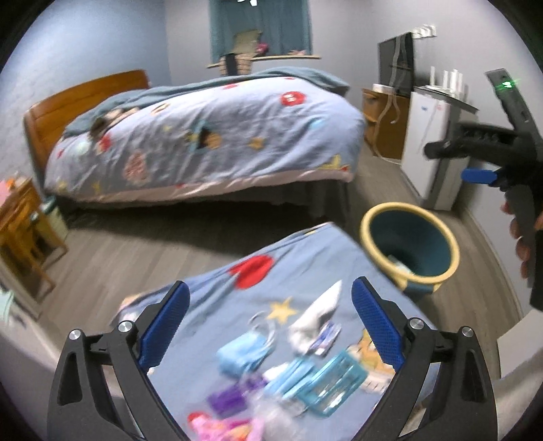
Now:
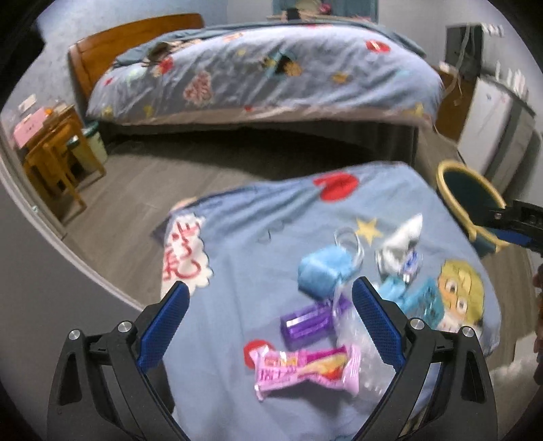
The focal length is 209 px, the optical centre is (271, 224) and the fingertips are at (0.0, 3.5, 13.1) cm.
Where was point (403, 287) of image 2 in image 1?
[313, 362]
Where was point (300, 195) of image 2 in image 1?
[218, 286]
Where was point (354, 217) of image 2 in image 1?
[268, 300]
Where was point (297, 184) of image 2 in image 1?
[216, 274]
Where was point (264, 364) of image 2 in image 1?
[203, 429]
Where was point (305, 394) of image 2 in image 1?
out of view
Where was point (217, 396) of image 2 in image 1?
out of view
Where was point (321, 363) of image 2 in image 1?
[238, 429]
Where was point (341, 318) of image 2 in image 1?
[250, 398]
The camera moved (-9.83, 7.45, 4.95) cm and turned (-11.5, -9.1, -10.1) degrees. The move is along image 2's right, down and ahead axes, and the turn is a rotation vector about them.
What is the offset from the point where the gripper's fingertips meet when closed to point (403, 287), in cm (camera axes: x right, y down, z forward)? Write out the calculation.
In image 1: (313, 362)
Lens distortion: too large to triangulate
Depth ≈ 21.1 cm
Right of the camera ≈ 16.2 cm
Down from the camera ≈ 7.7 cm
From the fingertips = (right, down, depth) - fingertips = (16.2, 7.7, 21.1) - (0.0, 3.5, 13.1) = (16.2, 4.2, 8.0) cm
Would the fingertips close on that exact spot? no
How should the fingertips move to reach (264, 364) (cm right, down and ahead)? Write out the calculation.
In image 1: (203, 429)
Lens distortion: too large to triangulate
Depth ≈ 18.3 cm
Right of the camera ≈ -0.7 cm
Down from the camera ≈ 14.7 cm
From the fingertips = (right, down, depth) - fingertips = (-0.7, 14.7, 18.3) - (0.0, 3.5, 13.1) = (-0.7, 11.2, 5.2) cm
Would the fingertips close on that exact spot? no
